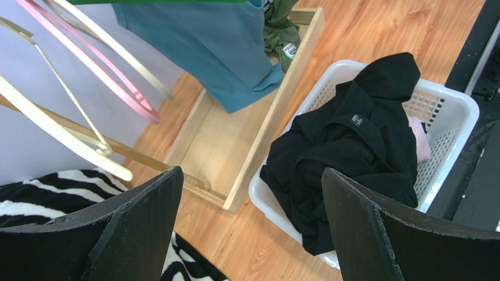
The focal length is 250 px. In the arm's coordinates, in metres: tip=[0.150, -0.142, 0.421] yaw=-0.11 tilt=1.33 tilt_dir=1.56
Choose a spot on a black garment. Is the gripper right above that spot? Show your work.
Black garment: at (351, 137)
Going straight down, the gripper lands at: (334, 234)
Offset right in the picture ~ 0.060 m
Offset up in the picture ~ 0.125 m
Picture right, in the arm's axes = (cos(yaw), sin(yaw)) = (cos(-0.11), sin(-0.11)) = (0.994, -0.110)
Picture up, in the arm's axes = (-sin(yaw), cos(yaw)) = (0.110, 0.994)
Move = offset right * picture right + offset up * picture up = 0.060 * (0.994, -0.110) + 0.125 * (0.110, 0.994) = (0.073, 0.118) m
New position = tip + move = (0.150, -0.142) + (0.073, 0.118) = (0.223, -0.024) m
Length of the move = sqrt(0.073**2 + 0.118**2) = 0.139 m
Lined up (within 0.02 m)? 0.139 >= 0.02, so no
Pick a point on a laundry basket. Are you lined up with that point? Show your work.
Laundry basket: at (445, 108)
Going straight down, the gripper lands at: (334, 234)
Offset right in the picture ~ 0.220 m
Offset up in the picture ~ 0.195 m
Picture right, in the arm's axes = (cos(yaw), sin(yaw)) = (cos(-0.11), sin(-0.11)) = (0.994, -0.110)
Picture up, in the arm's axes = (-sin(yaw), cos(yaw)) = (0.110, 0.994)
Move = offset right * picture right + offset up * picture up = 0.220 * (0.994, -0.110) + 0.195 * (0.110, 0.994) = (0.240, 0.170) m
New position = tip + move = (0.150, -0.142) + (0.240, 0.170) = (0.390, 0.028) m
Length of the move = sqrt(0.240**2 + 0.170**2) = 0.294 m
Lined up (within 0.02 m)? 0.294 >= 0.02, so no
